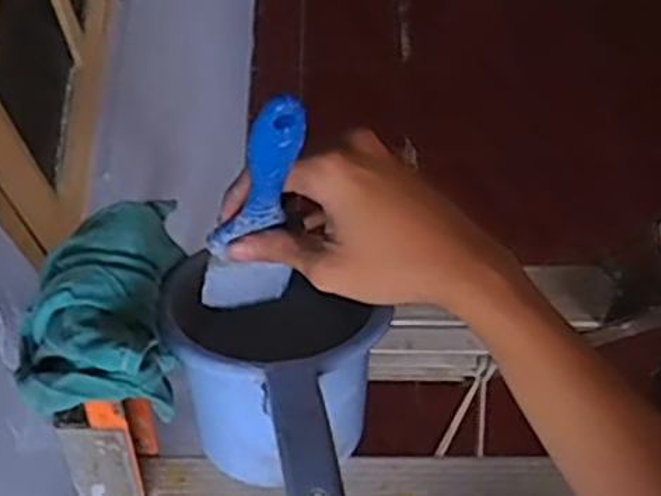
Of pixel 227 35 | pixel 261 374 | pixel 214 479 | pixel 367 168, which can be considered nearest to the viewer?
pixel 367 168

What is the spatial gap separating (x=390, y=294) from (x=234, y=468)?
20.6cm

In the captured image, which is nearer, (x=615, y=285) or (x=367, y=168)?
(x=367, y=168)

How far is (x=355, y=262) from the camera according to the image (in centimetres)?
40.8

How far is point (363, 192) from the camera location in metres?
0.394

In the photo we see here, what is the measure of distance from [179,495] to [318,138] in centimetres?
218.6

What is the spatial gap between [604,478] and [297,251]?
0.192 meters

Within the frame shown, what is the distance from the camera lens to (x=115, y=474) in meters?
0.499

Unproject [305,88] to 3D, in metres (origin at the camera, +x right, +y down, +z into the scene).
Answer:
(-0.075, -0.488, 2.618)

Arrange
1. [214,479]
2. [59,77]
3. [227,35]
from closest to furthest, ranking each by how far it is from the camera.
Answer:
[214,479] → [59,77] → [227,35]

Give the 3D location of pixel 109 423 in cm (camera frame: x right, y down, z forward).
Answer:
(-11.7, 9.4, 45.8)

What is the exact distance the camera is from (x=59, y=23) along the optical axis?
34.40 inches

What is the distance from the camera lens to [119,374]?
1.416 ft

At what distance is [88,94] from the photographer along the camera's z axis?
969 mm

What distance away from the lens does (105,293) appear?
17.83 inches

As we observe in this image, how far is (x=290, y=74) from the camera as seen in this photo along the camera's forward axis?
2575 millimetres

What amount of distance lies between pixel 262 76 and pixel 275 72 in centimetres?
4.3

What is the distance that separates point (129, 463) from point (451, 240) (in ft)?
0.766

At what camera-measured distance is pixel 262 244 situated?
1.417 feet

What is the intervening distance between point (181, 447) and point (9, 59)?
450mm

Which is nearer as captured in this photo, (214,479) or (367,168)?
(367,168)

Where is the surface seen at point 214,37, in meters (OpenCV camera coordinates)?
(-0.280, -0.512, 2.077)

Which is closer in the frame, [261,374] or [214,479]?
[261,374]
